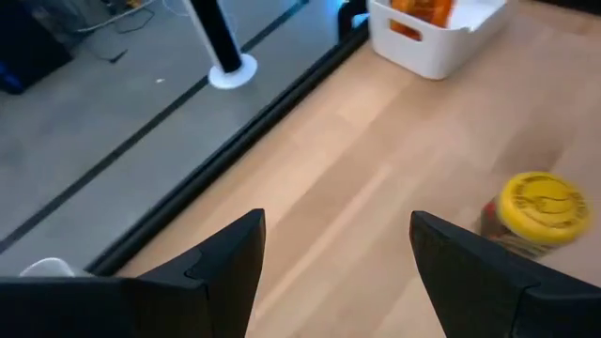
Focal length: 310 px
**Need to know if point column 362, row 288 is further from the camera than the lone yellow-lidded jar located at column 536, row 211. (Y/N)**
Y

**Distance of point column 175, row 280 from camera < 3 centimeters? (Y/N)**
N

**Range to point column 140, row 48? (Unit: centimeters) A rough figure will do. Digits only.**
214

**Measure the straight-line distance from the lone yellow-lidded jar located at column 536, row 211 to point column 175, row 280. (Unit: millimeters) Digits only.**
217

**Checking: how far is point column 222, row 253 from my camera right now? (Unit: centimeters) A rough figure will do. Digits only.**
7

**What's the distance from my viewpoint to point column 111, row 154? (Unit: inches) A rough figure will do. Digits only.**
65

